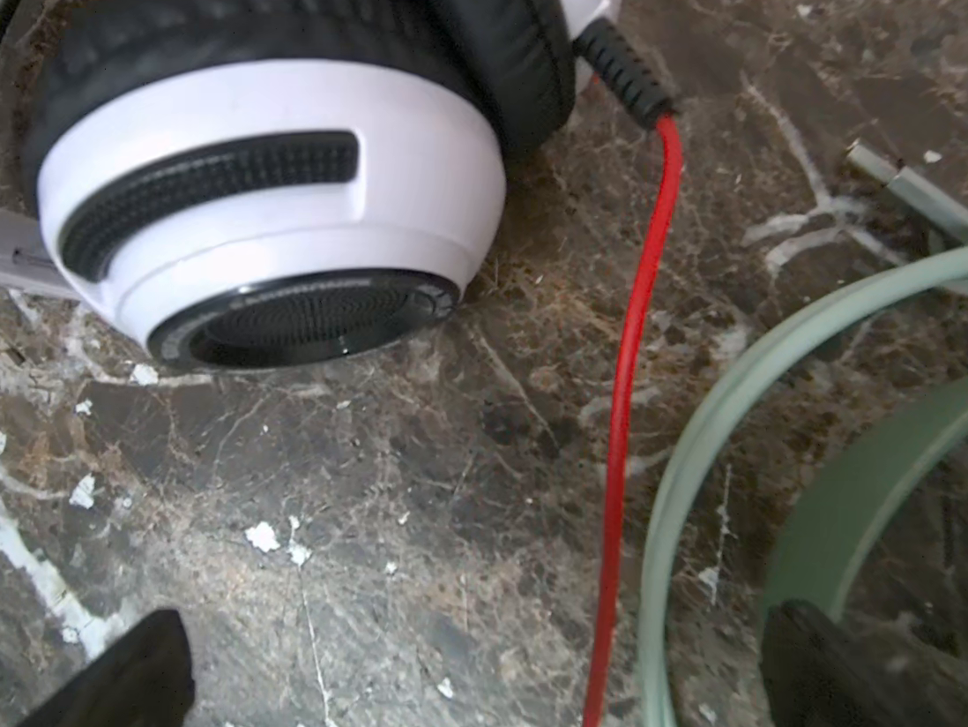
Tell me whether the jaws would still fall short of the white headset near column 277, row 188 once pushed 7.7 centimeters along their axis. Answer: No.
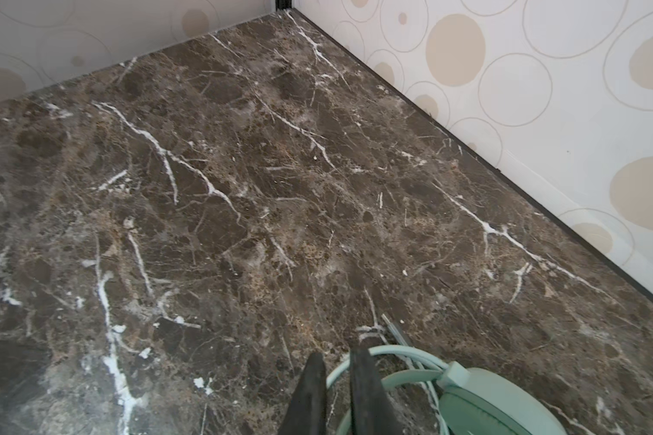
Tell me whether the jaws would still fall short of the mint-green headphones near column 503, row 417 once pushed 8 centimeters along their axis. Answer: No.
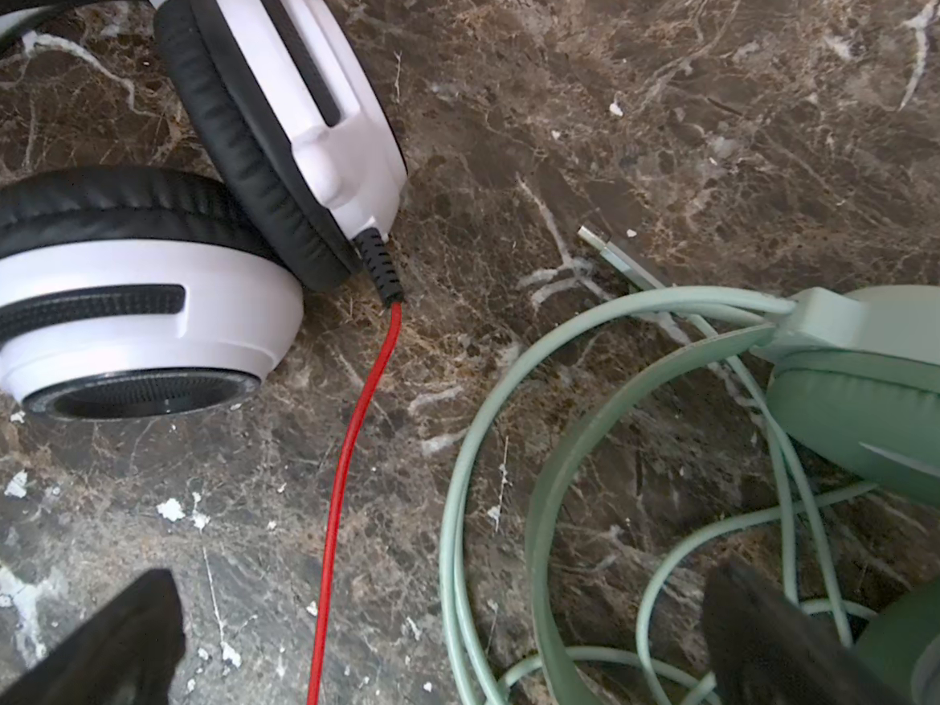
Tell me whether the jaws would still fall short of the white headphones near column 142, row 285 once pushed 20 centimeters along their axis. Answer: No.
